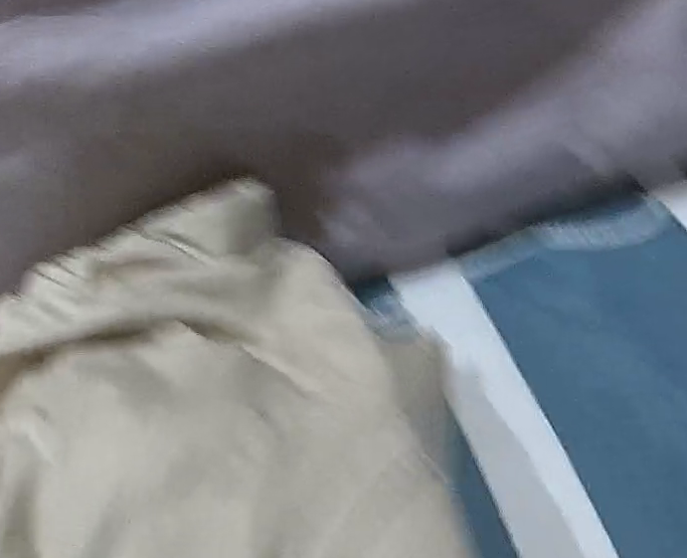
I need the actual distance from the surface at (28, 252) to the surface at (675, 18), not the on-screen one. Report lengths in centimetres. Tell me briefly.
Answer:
Between the surface at (28, 252) and the surface at (675, 18), the distance is 28.7 cm.
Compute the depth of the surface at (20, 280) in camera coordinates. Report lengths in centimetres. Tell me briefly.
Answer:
Measured from the camera, the surface at (20, 280) is 22.4 cm away.
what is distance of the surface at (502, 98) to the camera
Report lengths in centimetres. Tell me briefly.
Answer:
The surface at (502, 98) sits 22.8 cm from the camera.
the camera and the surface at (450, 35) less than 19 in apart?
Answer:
Yes.
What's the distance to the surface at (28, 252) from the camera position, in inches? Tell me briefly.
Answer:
The z-distance from the camera to the surface at (28, 252) is 8.5 in.
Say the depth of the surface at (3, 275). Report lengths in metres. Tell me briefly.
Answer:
Along the camera's viewing axis, the surface at (3, 275) is 0.220 m out.
